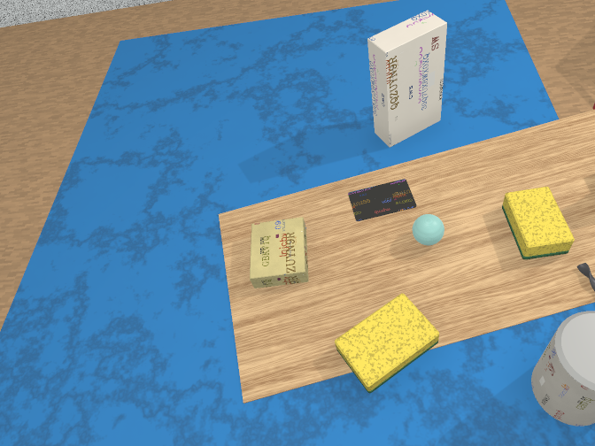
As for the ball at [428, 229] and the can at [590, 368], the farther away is the ball.
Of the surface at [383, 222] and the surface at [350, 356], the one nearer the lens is the surface at [350, 356].
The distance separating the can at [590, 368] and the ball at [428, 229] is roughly 24.0cm.
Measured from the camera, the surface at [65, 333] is 63.8cm away.
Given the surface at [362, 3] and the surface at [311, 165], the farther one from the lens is the surface at [362, 3].
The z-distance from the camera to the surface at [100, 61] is 262.2cm.
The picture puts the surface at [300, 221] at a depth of 63.9cm.
